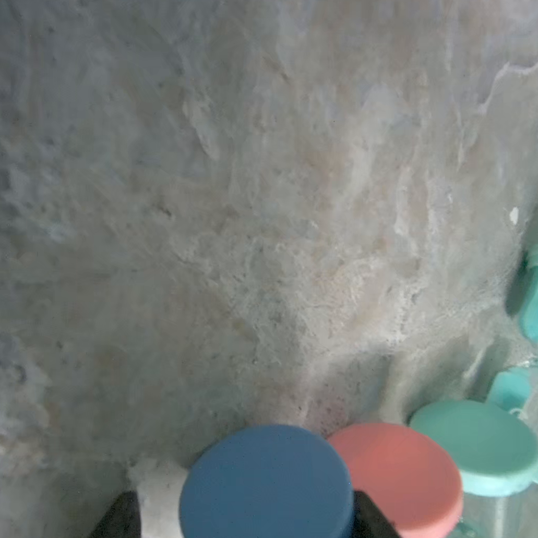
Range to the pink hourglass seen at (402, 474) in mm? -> 112
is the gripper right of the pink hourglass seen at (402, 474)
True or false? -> false
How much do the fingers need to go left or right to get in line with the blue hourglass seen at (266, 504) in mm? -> right 7
